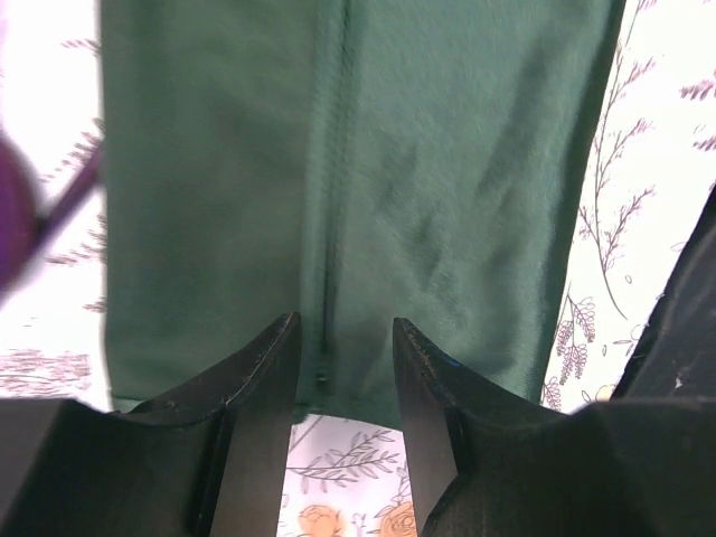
### To keep clear of the shiny purple spoon at pixel 26,229, should the operator jog the gripper to the left or right, as seen in the camera image?
right

### A crop window starts centred on the image; to move it farther from the shiny purple spoon at pixel 26,229, should it slide left or right?
right

### Suppose the right side of the image were blacked out. Would the part of the cloth at pixel 652,150 be hidden?
yes

